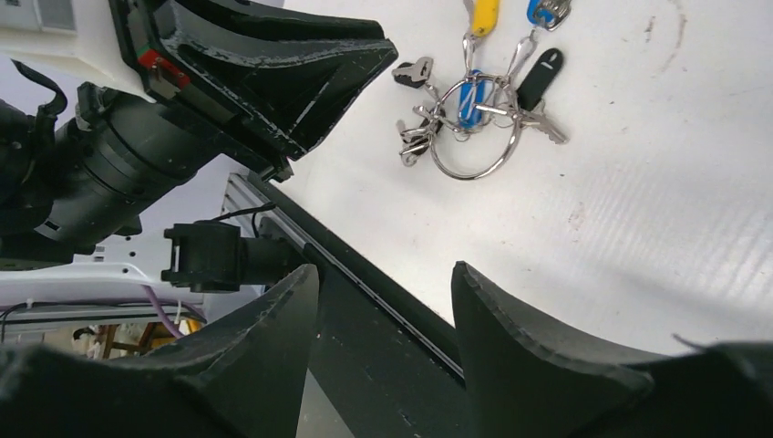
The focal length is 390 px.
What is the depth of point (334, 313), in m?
0.444
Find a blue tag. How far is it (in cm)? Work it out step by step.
Position in the image: (473, 90)
Opposite edges: (469, 127), (474, 83)
Span in pixels = sqrt((474 - 469)^2 + (127 - 83)^2) = 44 px
Actual span ≈ 3.7 cm
Distance = focal length * actual span / span in pixels = 390 * 3.7 / 44 = 32.8 cm
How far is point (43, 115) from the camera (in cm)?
18.0
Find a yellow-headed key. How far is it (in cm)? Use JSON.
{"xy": [489, 17], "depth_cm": 31.4}
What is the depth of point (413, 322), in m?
0.359
